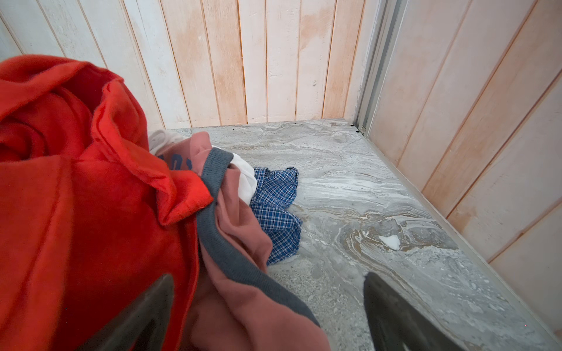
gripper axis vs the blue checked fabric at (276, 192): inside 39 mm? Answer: no
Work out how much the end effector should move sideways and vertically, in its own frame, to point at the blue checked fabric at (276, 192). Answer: right: 12 mm, down: 50 mm
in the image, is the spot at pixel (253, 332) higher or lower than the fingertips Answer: lower
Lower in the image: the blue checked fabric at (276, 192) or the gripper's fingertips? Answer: the gripper's fingertips
